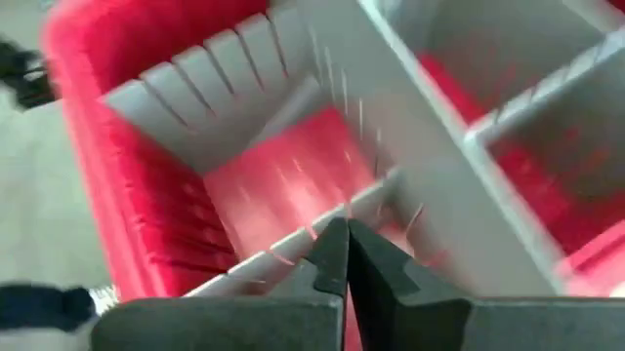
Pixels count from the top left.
Q1. In this picture, how far from the camera is the point at x=65, y=183?
1: 195.8cm
2: 130.5cm
A1. 2

Q2. Is the point at x=573, y=187 nearer the camera than the point at x=39, y=117, or is it the reverse?
1: the point at x=39, y=117
2: the point at x=573, y=187
A2. 2

Q3. Which is at less depth: the point at x=228, y=181 or the point at x=144, y=105?
1: the point at x=144, y=105
2: the point at x=228, y=181
A3. 1

